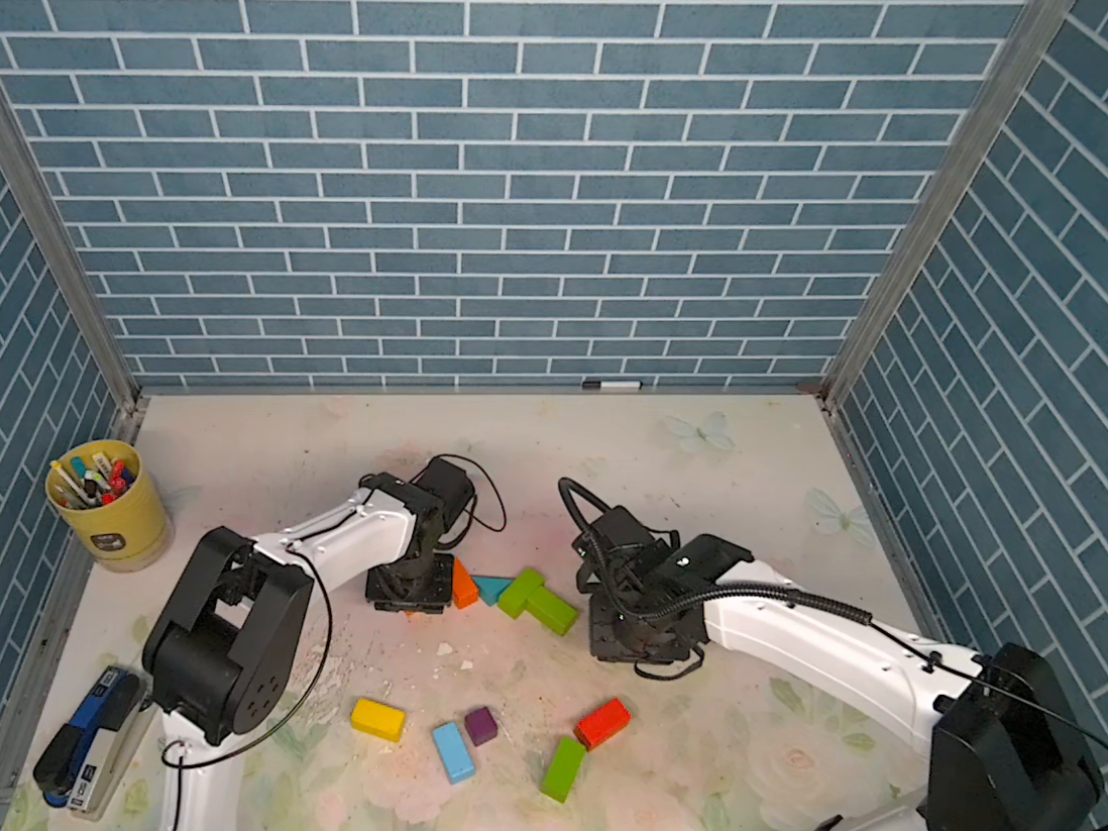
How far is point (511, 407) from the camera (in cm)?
121.6
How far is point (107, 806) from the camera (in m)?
0.82
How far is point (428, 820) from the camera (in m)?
0.82
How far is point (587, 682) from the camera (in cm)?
92.3
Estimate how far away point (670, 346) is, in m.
1.21
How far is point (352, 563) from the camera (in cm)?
62.3
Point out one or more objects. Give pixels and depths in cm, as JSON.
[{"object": "yellow block", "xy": [384, 722], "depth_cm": 87.1}, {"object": "yellow pen cup", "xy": [102, 489], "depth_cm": 98.2}, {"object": "purple cube block", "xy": [481, 727], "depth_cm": 86.5}, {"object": "blue black stapler", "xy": [81, 766], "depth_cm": 81.3}]
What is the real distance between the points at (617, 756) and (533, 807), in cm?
11.5
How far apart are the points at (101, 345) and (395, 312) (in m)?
0.47
